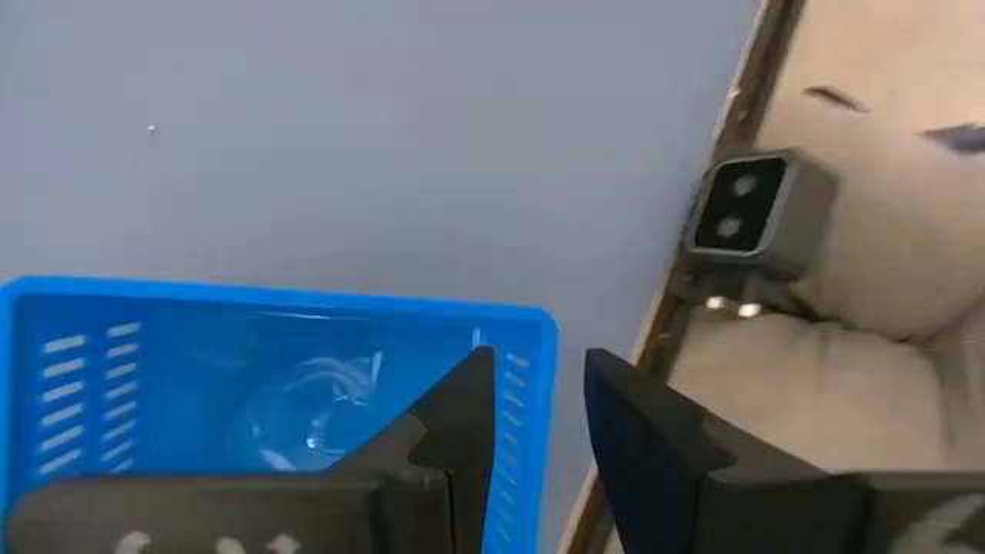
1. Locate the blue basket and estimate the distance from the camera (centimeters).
[233, 387], 19.0 cm
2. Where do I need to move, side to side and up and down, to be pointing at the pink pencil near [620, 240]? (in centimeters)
No pink pencil in this image.
